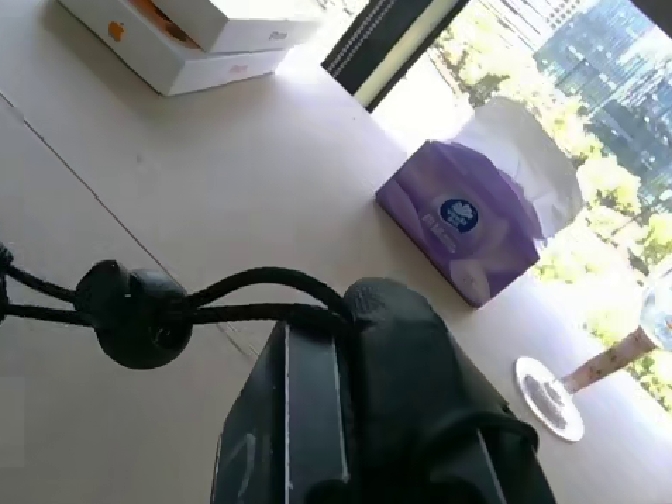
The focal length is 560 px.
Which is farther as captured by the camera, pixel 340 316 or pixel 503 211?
pixel 503 211

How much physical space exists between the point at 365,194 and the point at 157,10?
21.1 centimetres

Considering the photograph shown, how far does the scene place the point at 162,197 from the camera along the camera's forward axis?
27.0cm

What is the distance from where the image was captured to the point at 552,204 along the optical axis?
17.53 inches

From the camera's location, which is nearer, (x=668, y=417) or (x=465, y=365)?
(x=465, y=365)

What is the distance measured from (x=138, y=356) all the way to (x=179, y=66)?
0.27 meters

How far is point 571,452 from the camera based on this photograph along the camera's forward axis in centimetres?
40.5

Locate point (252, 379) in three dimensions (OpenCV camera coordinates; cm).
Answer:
(-1.1, 1.6, 7.0)

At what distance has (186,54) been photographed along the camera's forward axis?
12.79 inches

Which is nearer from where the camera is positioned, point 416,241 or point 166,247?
point 166,247

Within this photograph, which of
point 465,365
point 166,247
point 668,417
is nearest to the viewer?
point 465,365

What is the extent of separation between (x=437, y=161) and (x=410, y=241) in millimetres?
67

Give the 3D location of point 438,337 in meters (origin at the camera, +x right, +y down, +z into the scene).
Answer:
(0.013, 0.011, 0.072)

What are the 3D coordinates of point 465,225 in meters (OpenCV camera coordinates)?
(0.098, -0.020, 0.435)

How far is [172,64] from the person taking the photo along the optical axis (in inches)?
12.66

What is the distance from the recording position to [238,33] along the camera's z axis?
1.156ft

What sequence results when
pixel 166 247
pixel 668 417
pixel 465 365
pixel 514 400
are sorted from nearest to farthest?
pixel 465 365
pixel 166 247
pixel 514 400
pixel 668 417

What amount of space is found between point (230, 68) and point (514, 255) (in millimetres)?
248

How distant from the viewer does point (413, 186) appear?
1.461ft

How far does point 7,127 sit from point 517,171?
34.9 centimetres

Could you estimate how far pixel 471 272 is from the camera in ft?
1.45

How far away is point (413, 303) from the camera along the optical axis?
0.08m

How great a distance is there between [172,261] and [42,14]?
18.3 centimetres
